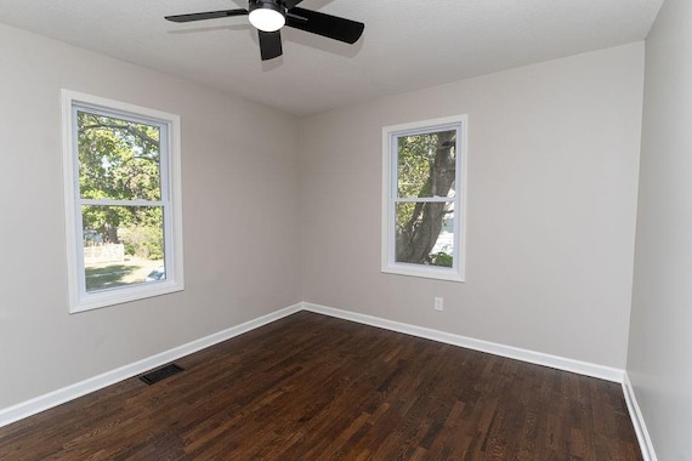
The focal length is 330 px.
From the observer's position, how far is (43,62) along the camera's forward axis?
2.14m

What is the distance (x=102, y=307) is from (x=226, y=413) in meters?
1.28

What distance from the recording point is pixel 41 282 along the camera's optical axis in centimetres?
217

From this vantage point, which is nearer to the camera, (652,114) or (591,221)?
(652,114)

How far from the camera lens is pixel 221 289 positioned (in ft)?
11.0

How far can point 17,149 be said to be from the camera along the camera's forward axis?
205 centimetres

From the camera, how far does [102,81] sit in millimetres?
2431

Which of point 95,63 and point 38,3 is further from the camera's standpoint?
point 95,63

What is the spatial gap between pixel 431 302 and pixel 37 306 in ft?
10.6

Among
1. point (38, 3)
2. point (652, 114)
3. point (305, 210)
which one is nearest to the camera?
point (38, 3)

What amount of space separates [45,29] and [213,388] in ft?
8.90

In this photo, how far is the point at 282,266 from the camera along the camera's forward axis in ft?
13.5

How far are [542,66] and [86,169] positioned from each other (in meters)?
3.71

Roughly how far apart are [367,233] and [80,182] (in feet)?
8.79

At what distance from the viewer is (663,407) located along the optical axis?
1.71 metres

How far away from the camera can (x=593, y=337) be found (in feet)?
9.00

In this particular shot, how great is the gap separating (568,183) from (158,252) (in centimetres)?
354

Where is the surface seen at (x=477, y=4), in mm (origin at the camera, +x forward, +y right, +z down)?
(1973, 758, -1312)

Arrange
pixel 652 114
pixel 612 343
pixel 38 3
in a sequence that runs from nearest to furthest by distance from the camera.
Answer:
1. pixel 38 3
2. pixel 652 114
3. pixel 612 343

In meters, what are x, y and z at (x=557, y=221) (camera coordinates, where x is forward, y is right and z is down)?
(2.82, 1.73, -0.07)

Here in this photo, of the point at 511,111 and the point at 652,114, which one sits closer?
the point at 652,114

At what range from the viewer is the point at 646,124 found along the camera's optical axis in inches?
93.6

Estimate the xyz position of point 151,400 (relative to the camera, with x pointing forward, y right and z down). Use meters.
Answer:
(2.30, -1.39, 1.22)
